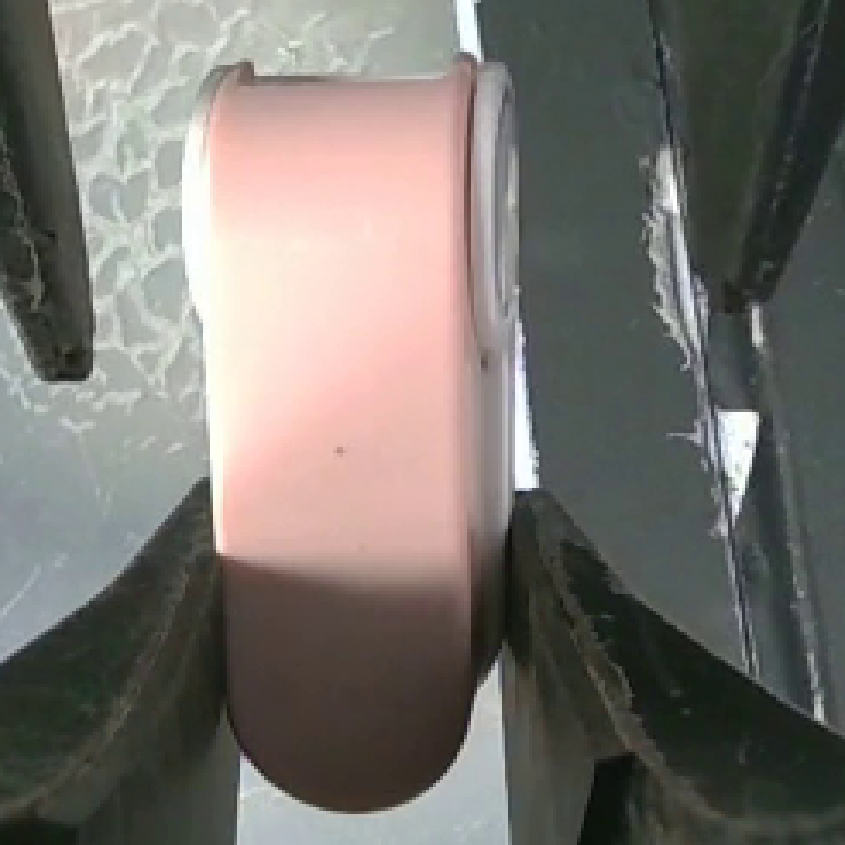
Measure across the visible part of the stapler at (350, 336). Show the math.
Actual size ≈ 6.3 cm
Edge pixels: (350, 80), (350, 812)
Size in the image = 812 − 80 = 732 px
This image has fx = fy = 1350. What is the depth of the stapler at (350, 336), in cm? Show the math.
Distance from the camera = focal length × actual size ÷ size in the image = 1350 × 6.3 ÷ 732 = 11.6 cm
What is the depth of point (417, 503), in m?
0.112
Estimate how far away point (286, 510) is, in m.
0.113
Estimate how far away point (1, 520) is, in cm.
58.1
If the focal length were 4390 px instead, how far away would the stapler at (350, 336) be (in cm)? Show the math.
Distance from the camera = focal length × actual size ÷ size in the image = 4390 × 6.3 ÷ 732 = 37.8 cm
